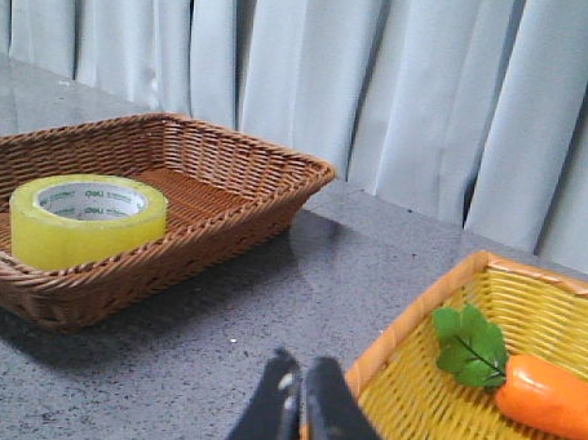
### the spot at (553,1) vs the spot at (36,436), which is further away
The spot at (553,1)

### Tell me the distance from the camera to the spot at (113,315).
448 mm

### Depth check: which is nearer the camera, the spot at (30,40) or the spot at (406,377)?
The spot at (406,377)

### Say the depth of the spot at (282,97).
798 mm

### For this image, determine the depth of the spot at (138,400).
374 mm

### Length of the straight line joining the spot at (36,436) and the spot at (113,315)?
120 mm

